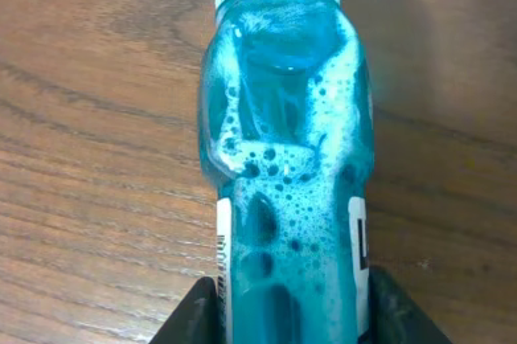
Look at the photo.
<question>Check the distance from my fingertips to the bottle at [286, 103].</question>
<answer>5 centimetres</answer>
